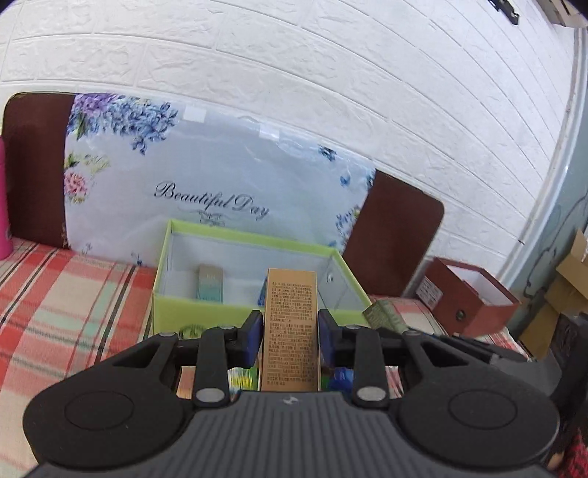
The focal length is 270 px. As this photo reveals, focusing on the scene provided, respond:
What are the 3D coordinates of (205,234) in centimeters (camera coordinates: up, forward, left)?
(2.2, 39.2, 12.5)

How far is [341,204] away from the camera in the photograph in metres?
0.438

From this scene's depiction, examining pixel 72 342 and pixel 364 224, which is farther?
pixel 364 224

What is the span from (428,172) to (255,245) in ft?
1.186

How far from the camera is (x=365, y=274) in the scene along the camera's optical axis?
0.534m

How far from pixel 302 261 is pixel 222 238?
13.9 centimetres

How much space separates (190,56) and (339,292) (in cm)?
42.3

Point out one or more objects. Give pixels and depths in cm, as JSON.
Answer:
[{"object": "teal-striped carton", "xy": [209, 281], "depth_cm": 39.0}, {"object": "open green box", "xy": [206, 310], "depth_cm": 26.6}, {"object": "red box", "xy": [470, 293], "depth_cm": 47.2}, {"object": "checked bedspread", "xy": [66, 293], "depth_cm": 27.9}]

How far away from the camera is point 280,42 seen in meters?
0.306

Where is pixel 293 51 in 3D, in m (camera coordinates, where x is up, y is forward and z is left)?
(0.282, 0.317, -0.005)

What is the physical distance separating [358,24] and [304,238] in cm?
36.9

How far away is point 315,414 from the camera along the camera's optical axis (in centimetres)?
5.3

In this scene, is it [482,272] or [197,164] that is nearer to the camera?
[197,164]

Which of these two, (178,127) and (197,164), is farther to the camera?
(197,164)

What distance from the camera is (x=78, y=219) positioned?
33.3 centimetres

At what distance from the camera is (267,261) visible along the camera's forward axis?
44.0cm

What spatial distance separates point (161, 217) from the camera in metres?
0.375

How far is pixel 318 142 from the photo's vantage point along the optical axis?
1.312 feet
